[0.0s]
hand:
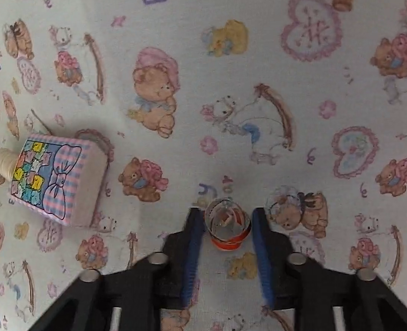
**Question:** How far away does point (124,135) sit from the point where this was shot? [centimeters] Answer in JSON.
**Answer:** {"answer_cm": 13.2}

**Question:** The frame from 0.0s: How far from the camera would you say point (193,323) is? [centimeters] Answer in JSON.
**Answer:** {"answer_cm": 10.2}

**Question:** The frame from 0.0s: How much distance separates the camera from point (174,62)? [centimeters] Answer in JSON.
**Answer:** {"answer_cm": 9.4}

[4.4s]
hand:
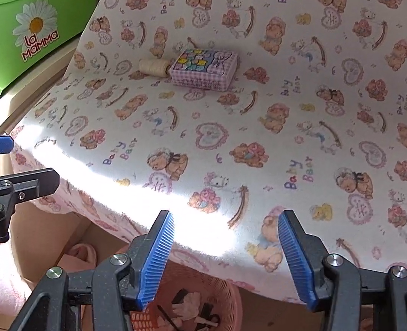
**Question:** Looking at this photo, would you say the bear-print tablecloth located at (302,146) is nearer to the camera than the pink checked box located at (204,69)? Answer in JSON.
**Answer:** {"answer": true}

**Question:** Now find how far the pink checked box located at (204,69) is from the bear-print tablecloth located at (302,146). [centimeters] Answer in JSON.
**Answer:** {"answer_cm": 14.0}

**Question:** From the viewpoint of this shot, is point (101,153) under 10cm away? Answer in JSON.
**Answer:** {"answer": false}

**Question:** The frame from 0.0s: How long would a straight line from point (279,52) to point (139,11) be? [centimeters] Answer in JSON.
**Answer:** {"answer_cm": 6.0}

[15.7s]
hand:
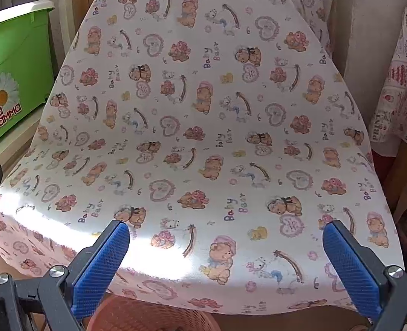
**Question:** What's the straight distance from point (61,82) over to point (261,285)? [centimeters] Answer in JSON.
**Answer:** {"answer_cm": 41.0}

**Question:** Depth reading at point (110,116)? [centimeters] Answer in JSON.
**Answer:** {"answer_cm": 37.5}

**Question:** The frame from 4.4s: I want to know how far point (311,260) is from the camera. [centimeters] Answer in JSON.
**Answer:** {"answer_cm": 7.3}

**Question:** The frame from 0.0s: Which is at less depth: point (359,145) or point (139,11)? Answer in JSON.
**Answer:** {"answer": "point (139,11)"}

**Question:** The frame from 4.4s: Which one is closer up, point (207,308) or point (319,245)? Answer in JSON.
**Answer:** {"answer": "point (319,245)"}

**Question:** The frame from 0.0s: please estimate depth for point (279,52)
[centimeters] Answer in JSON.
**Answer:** {"answer_cm": 8.1}

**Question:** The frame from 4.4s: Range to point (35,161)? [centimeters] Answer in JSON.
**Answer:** {"answer_cm": 23.4}

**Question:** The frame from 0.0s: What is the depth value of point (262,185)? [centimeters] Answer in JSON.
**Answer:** {"answer_cm": 13.3}

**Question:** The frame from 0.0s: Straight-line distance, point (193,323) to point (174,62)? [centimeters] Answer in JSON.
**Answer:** {"answer_cm": 12.9}

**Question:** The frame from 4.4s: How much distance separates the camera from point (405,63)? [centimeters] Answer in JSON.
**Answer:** {"answer_cm": 18.5}

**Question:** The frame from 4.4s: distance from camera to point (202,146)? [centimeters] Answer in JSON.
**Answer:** {"answer_cm": 21.3}

